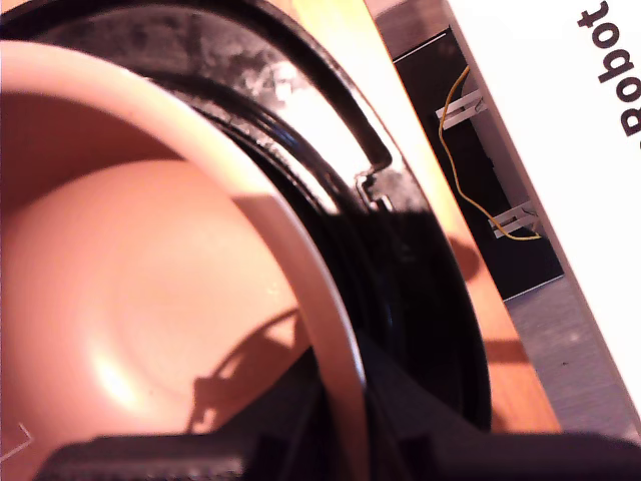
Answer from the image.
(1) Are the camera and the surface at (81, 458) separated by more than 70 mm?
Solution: no
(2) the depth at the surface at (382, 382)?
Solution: around 9.7 cm
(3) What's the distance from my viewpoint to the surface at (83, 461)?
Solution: around 5.6 cm
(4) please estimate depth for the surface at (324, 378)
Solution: around 10.1 cm
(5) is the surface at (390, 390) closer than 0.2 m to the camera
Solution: yes
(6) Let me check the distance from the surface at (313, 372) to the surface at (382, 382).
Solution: around 1.6 cm
